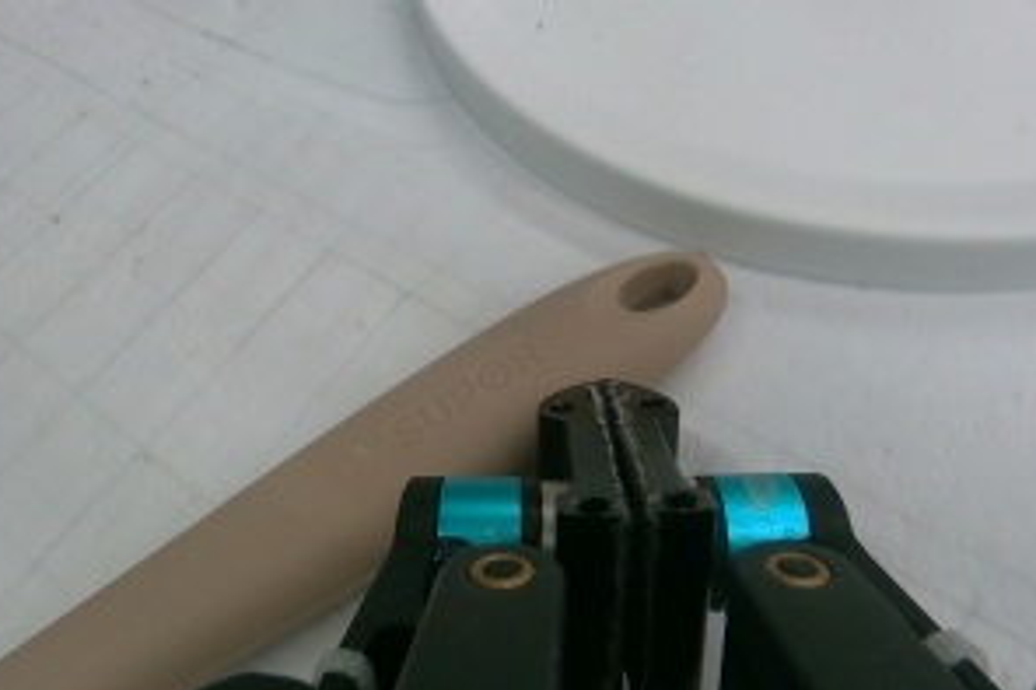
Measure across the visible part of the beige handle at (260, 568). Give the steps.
Real span ≈ 1.7 cm
Opposite edges: (220, 510), (298, 622)
Apparent span = √((298 − 220)² + (622 − 510)²) = 136 px
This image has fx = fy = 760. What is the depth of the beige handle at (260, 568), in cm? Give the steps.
Depth = focal length × real span / apparent span = 760 × 1.7 / 136 = 9.5 cm
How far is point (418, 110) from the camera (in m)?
0.15
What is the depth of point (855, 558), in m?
0.07
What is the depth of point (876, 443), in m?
0.11
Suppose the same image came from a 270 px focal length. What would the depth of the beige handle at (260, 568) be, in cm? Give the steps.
Depth = focal length × real span / apparent span = 270 × 1.7 / 136 = 3.4 cm
